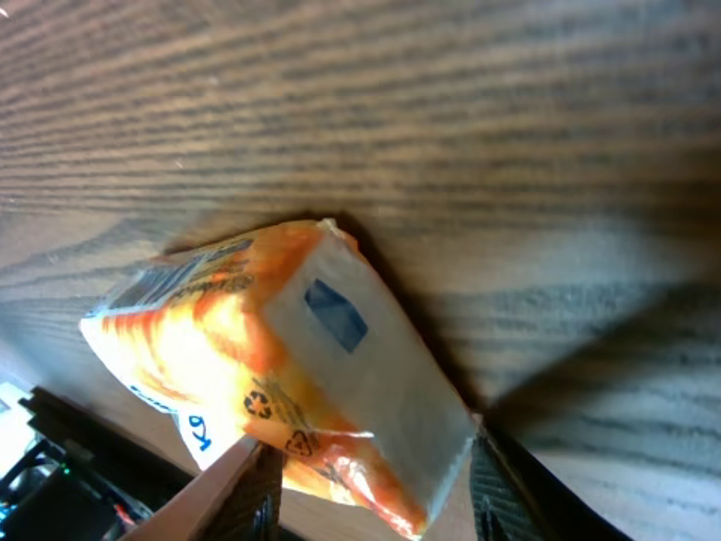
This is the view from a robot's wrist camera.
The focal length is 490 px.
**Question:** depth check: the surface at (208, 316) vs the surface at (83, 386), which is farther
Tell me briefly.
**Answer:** The surface at (83, 386) is further.

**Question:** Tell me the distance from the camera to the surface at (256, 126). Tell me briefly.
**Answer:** It's 76 mm away.

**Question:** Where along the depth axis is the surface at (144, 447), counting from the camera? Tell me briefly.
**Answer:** The depth is 336 mm.

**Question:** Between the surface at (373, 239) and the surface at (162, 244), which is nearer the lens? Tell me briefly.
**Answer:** Should be the surface at (373, 239).

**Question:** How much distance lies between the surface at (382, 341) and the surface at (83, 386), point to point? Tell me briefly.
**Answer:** Around 308 mm.

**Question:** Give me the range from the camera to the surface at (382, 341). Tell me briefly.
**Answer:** Roughly 78 mm from the viewpoint.

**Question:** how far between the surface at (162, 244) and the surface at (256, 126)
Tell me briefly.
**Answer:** Approximately 57 mm.

